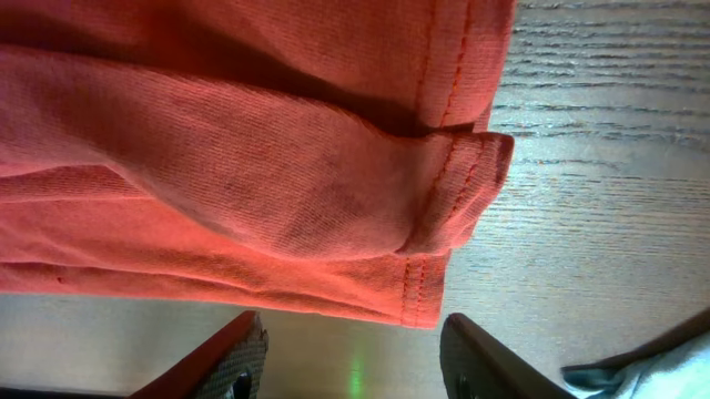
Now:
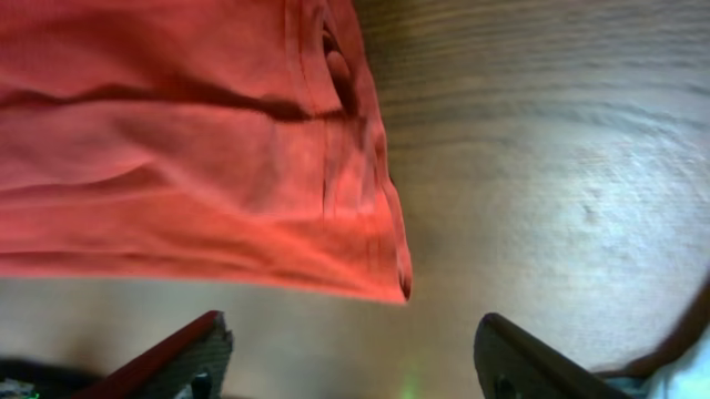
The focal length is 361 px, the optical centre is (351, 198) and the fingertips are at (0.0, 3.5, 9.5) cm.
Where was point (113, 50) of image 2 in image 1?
out of view
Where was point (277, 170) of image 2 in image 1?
[352, 197]
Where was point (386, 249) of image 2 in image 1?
[432, 276]
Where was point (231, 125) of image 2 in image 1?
[282, 124]
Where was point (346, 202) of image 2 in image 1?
[441, 246]
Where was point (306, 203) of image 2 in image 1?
[383, 245]
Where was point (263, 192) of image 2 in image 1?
[319, 226]
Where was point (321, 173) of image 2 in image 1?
[419, 206]
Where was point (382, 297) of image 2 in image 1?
[408, 323]
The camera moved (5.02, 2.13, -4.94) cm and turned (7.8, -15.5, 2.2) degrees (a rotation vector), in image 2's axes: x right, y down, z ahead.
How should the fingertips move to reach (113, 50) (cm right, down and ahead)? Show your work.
Same point in image 1: out of view, so can't triangulate
Depth ≈ 13.3 cm
Right of the camera = (x - centre x) * depth / focal length = (113 - 351) * 13.3 / 361 = -8.8 cm
Down from the camera = (y - centre y) * depth / focal length = (50 - 198) * 13.3 / 361 = -5.5 cm
From the fingertips = (right, down, depth) - fingertips = (-8.8, -5.5, 13.3) - (0.0, 3.5, 9.5) = (-8.8, -9.0, 3.8) cm
Would closing now pinch that exact spot? no
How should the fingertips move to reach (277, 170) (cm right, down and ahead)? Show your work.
Same point in image 1: (352, 197)
Lens distortion: small
Without the rotation = (352, 197) rotated by (-7.8, 15.5, -2.2) degrees = (454, 246)
Parallax in x = 454 - 277 = 177 px
Pixels from centre = 454 - 351 = 103 px
Depth = (focal length * move right - pixels from centre * move ahead) / parallax = (361 * 5.02 - 103 * (-4.94)) / 177 = (1812.22 - (-508.82)) / 177 = 2321.04 / 177 = 13.1 cm
Right of the camera = (x - centre x) * depth / focal length = (277 - 351) * 13.1 / 361 = -2.7 cm
Down from the camera = (y - centre y) * depth / focal length = (170 - 198) * 13.1 / 361 = -1.0 cm
From the fingertips = (right, down, depth) - fingertips = (-2.7, -1.0, 13.1) - (0.0, 3.5, 9.5) = (-2.7, -4.5, 3.6) cm
Would closing now pinch that exact spot? no
